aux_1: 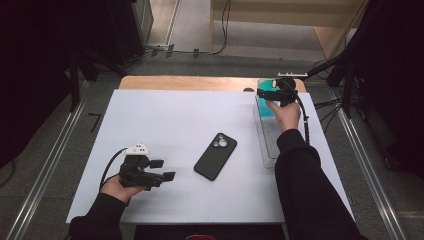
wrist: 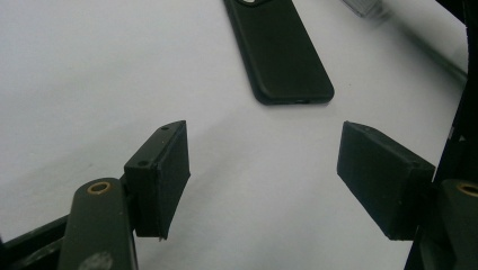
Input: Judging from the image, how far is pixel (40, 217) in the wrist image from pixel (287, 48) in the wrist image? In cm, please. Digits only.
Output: 20.7
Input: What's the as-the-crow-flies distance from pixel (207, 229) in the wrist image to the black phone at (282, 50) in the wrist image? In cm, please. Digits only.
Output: 15.9
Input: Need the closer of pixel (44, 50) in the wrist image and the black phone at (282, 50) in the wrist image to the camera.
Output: pixel (44, 50) in the wrist image
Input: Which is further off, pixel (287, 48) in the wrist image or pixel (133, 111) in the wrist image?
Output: pixel (287, 48) in the wrist image
